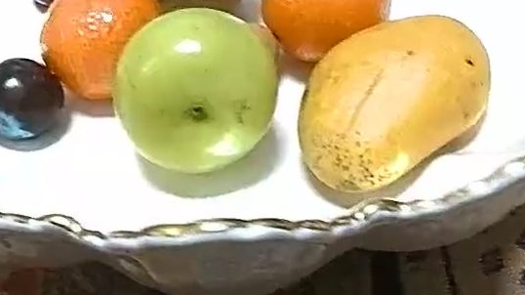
### Drawing a vertical line through the mango, how many of the green apple and the mango lie strictly to its right in the picture: none or one?
None.

### To set a cup down right next to the mango, which side of the image should it go on, left or right?
Right.

